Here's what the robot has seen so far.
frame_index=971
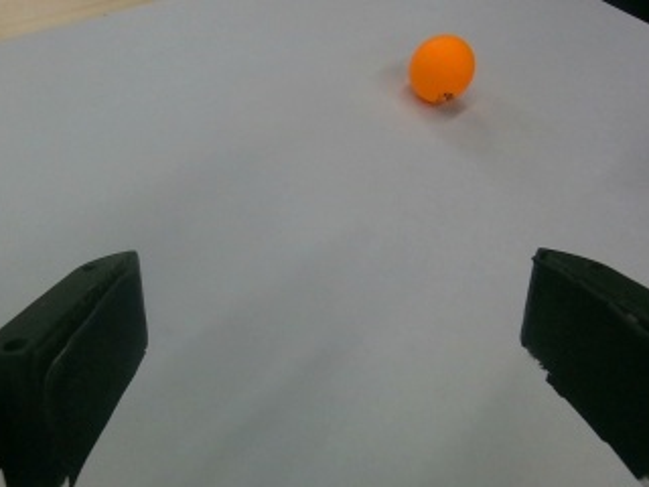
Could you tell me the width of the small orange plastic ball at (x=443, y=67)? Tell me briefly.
Around 4.0 cm, I'd say.

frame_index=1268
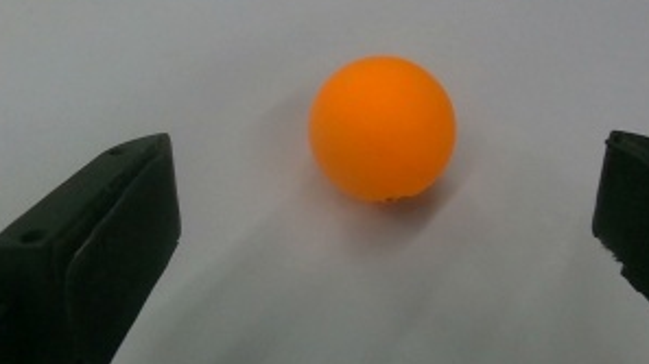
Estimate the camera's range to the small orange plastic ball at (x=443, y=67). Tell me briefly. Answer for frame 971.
The small orange plastic ball at (x=443, y=67) sits about 26.4 cm away.

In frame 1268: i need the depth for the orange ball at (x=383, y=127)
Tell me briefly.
Somewhere near 11.6 cm.

